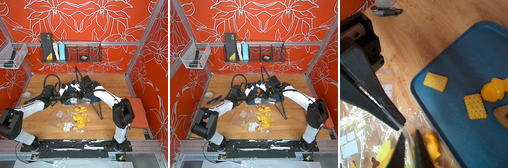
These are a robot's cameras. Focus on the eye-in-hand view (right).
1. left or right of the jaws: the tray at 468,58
Right
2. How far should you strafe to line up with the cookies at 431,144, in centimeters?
Right 4.7 cm
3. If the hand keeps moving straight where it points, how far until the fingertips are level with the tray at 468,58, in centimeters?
18.1 cm
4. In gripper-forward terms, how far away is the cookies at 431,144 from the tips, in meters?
0.069 m
